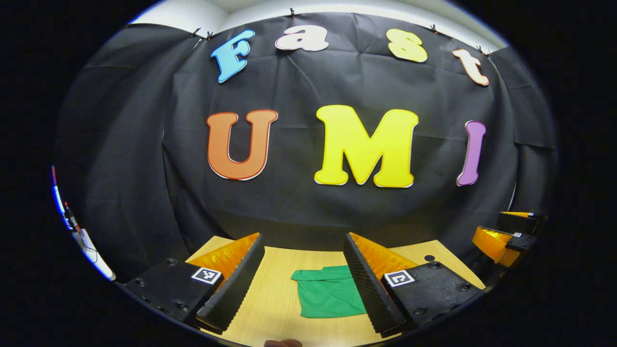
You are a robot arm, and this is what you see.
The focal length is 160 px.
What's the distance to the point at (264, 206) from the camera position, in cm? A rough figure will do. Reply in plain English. In this image, the depth of the point at (264, 206) is roughly 37 cm.
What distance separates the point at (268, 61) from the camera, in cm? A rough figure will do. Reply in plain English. The z-distance from the camera to the point at (268, 61) is 28 cm.
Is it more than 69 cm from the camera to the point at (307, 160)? No
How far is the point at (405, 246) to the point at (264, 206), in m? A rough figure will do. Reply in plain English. A straight line from the point at (405, 246) to the point at (264, 206) would be 0.49 m long.
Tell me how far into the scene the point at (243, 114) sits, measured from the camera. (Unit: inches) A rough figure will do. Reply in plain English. From the lens, the point at (243, 114) is about 13 in away.
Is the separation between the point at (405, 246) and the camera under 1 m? Yes
